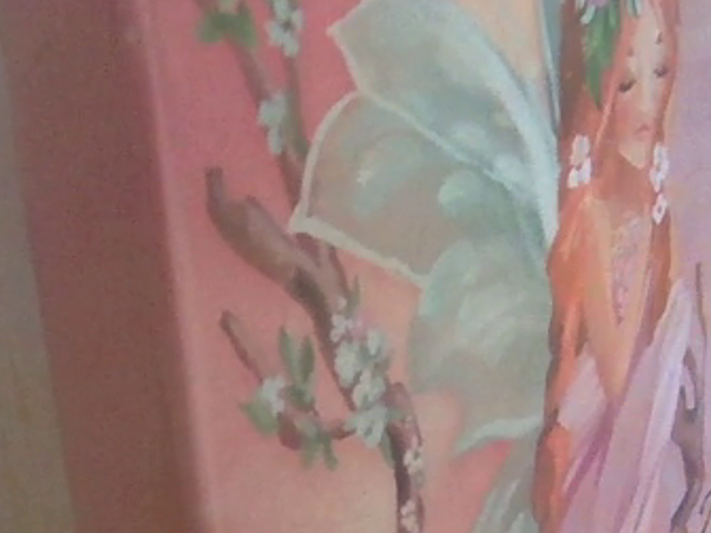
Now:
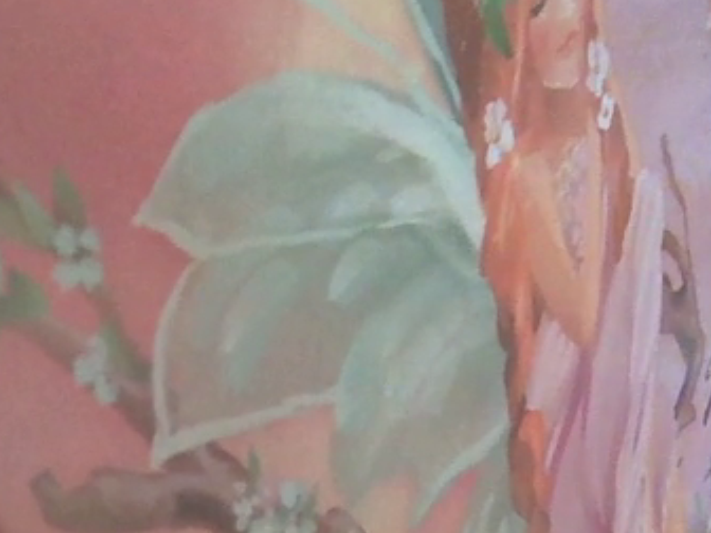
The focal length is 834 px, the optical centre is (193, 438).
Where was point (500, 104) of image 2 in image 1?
moved
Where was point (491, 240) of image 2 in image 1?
moved
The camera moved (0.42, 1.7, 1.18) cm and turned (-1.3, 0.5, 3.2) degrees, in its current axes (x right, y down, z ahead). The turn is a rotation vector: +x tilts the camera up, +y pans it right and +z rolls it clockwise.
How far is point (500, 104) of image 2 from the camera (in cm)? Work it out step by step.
In image 1: it moved, so can't triangulate
Depth by eye ~ 7.3 cm
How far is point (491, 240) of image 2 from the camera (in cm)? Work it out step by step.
In image 1: it moved, so can't triangulate
Depth by eye ~ 7.4 cm
